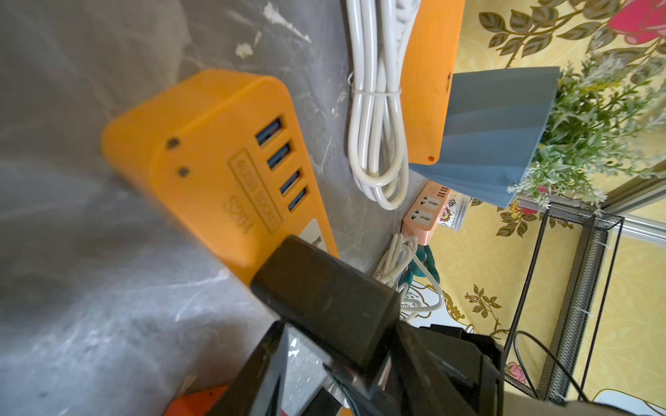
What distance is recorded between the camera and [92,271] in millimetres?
72

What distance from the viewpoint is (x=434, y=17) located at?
147mm

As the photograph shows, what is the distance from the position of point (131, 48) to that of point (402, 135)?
0.483 ft

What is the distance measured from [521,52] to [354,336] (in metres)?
0.481

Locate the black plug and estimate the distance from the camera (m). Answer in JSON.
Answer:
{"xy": [324, 299], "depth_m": 0.082}

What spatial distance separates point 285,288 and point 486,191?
0.235 metres

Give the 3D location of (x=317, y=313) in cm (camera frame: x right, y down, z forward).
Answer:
(-0.6, 3.6, 8.0)

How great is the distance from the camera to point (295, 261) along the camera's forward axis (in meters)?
0.090

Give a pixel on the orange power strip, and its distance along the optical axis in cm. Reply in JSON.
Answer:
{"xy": [201, 162], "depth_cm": 6.2}

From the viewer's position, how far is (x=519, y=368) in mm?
617

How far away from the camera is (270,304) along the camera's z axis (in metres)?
0.087

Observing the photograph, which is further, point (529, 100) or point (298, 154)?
point (529, 100)

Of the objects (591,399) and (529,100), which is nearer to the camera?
(529,100)

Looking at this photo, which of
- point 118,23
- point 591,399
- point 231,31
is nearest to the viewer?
point 118,23

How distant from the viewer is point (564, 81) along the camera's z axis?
7.77 inches

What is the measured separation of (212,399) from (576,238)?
905 mm

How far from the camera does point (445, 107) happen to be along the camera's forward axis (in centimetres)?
18.5

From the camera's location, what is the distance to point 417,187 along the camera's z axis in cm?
42.7

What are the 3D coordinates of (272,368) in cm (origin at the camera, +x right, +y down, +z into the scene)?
(-2.0, 5.1, 7.6)
